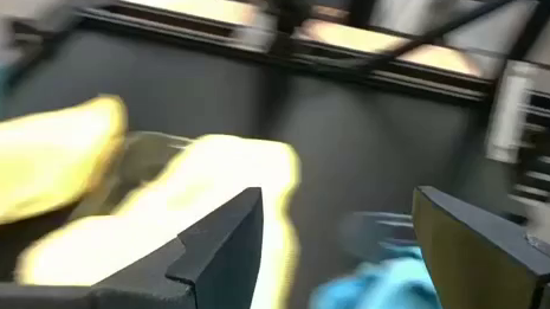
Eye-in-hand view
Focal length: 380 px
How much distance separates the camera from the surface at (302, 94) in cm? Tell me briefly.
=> It's about 61.6cm away.
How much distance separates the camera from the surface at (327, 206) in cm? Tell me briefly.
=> It's about 48.2cm away.
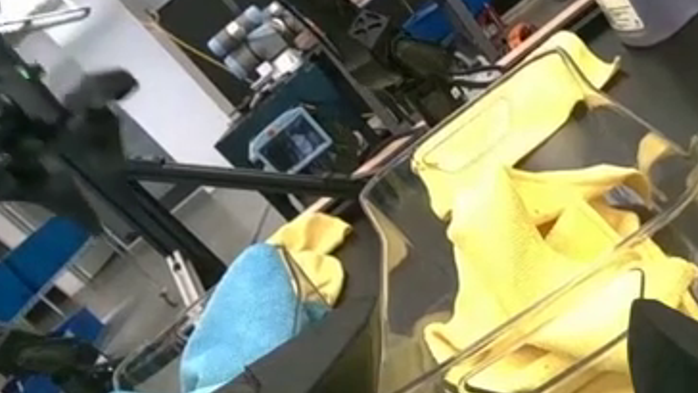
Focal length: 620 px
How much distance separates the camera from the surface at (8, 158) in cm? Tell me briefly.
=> It's about 55.5cm away.
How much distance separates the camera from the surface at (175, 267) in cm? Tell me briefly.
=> It's about 81.0cm away.
